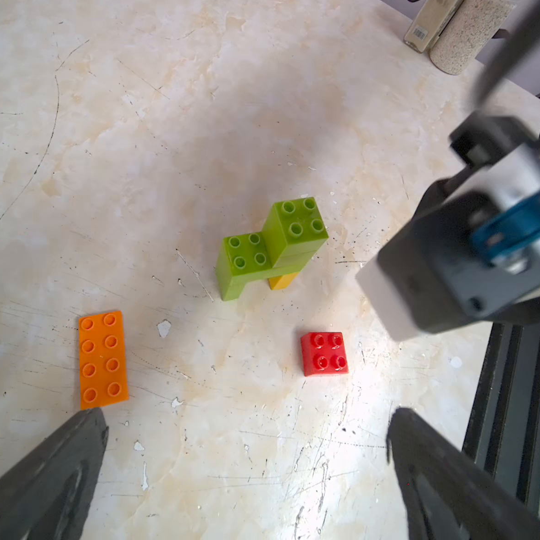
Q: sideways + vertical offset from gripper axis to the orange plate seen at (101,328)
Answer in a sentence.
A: It's 10.9 cm to the left and 7.0 cm down in the gripper's frame.
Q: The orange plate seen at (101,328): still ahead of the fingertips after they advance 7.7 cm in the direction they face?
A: yes
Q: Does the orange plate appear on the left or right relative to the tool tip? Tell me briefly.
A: Left, judging by the image.
